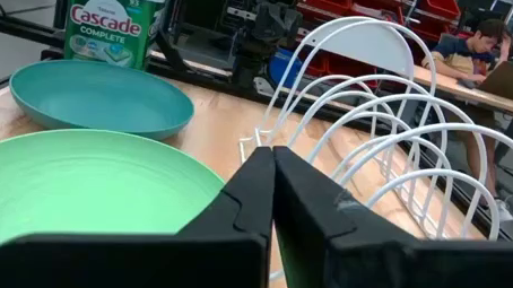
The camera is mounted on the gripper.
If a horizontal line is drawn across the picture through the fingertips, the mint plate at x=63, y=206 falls below it.
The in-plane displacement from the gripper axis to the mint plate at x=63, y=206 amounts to 17 centimeters to the left and 16 centimeters down.
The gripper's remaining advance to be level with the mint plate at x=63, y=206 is 19 centimeters.
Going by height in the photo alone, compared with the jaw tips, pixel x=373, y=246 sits lower.
